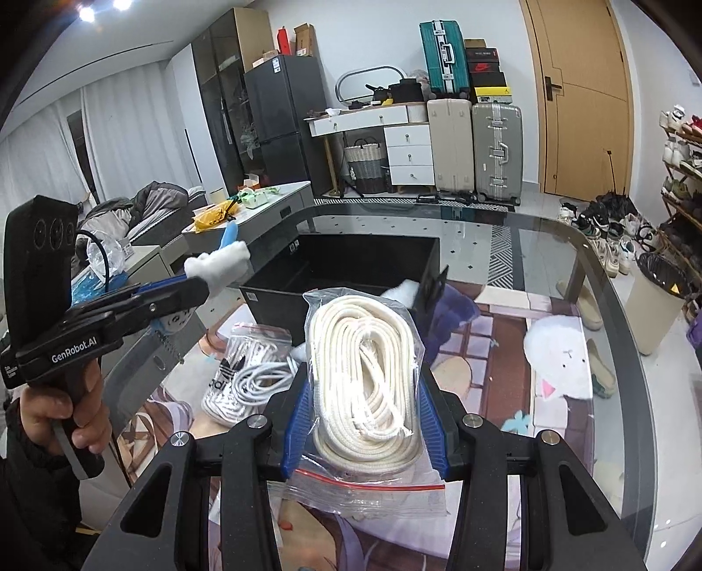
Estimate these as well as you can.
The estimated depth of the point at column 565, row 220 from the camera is 116.2 cm.
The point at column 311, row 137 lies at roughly 198.0 cm from the camera.
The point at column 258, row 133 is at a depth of 201.7 cm.
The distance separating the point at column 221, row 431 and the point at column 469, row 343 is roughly 25.0 cm.
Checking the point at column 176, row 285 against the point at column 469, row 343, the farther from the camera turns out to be the point at column 469, row 343.
